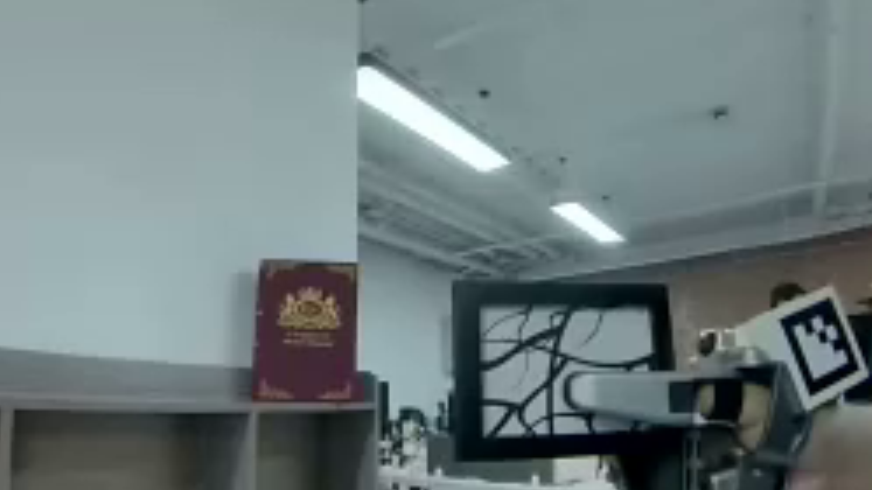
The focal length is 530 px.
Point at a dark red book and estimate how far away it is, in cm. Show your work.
Location: (306, 302)
Opposite edges: (306, 264), (306, 400)
Span in pixels = 400 - 264 = 136 px
Real span ~ 21.7 cm
Depth = focal length * real span / span in pixels = 530 * 21.7 / 136 = 84.6 cm
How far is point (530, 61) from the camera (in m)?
2.617
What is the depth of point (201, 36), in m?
0.872
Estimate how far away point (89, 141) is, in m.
0.699
